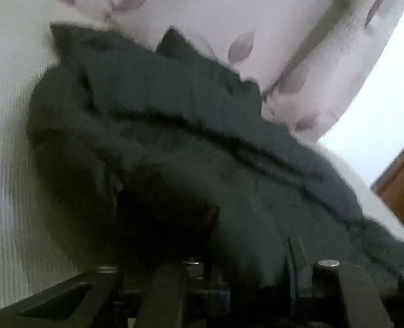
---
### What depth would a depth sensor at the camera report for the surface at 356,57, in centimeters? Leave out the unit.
93.4

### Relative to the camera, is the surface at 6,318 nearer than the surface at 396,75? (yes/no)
yes

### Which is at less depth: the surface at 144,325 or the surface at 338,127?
surface at 144,325

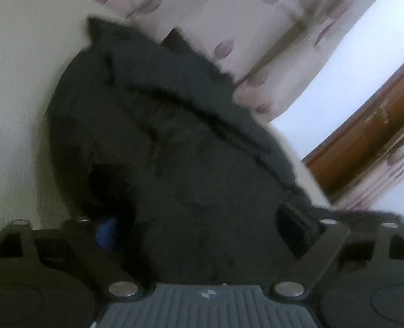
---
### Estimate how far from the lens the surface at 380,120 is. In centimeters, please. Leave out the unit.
138.7

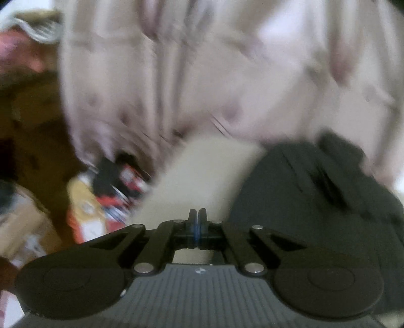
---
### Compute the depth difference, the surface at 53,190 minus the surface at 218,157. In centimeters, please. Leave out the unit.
14.1

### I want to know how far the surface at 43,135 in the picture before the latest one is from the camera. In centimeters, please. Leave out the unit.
22.6

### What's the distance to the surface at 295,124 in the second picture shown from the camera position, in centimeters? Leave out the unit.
121.5

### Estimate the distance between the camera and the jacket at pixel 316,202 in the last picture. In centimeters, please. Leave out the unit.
35.8

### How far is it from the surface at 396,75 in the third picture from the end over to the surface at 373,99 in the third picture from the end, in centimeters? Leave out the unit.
10.9

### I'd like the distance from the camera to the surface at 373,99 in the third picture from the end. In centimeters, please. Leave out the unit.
113.6

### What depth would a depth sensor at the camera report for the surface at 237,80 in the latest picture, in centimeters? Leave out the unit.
55.6

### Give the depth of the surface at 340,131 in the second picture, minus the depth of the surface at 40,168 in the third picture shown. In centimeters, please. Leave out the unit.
77.6

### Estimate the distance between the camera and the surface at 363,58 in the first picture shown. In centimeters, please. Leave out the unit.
94.9

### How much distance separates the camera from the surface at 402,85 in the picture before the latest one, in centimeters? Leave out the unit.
124.3

